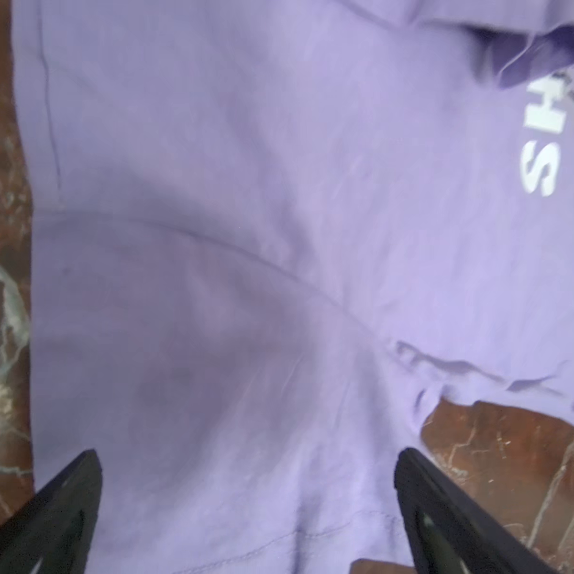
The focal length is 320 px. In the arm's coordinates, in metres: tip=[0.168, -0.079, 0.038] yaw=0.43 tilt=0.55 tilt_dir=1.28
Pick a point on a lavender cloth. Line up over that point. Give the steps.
Lavender cloth: pixel (335, 236)
Going straight down, the gripper lands at: (215, 424)
Gap right in the image: about 0.051 m
Gap up in the image: about 0.067 m
Image right, in the arm's axes = (cos(yaw), sin(yaw)) = (cos(0.43), sin(0.43)) = (0.909, 0.417)
Image up, in the arm's axes = (-sin(yaw), cos(yaw)) = (-0.417, 0.909)
Move = gap right * image right + gap up * image up = 0.051 * (0.909, 0.417) + 0.067 * (-0.417, 0.909) = (0.018, 0.082) m
Target = tip + move = (0.168, -0.079) + (0.018, 0.082) = (0.186, 0.003) m
Length of the move = sqrt(0.018^2 + 0.082^2) = 0.084 m
Lined up before the move (within 0.02 m)? 0.084 >= 0.02, so no
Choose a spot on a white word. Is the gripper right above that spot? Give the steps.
White word: pixel (545, 118)
Going straight down, the gripper lands at: (215, 424)
Gap right in the image: about 0.182 m
Gap up in the image: about 0.129 m
Image right, in the arm's axes = (cos(yaw), sin(yaw)) = (cos(0.43), sin(0.43)) = (0.909, 0.417)
Image up, in the arm's axes = (-sin(yaw), cos(yaw)) = (-0.417, 0.909)
Move = gap right * image right + gap up * image up = 0.182 * (0.909, 0.417) + 0.129 * (-0.417, 0.909) = (0.112, 0.193) m
Target = tip + move = (0.168, -0.079) + (0.112, 0.193) = (0.280, 0.114) m
Length of the move = sqrt(0.112^2 + 0.193^2) = 0.223 m
Lined up (within 0.02 m)? 0.223 >= 0.02, so no
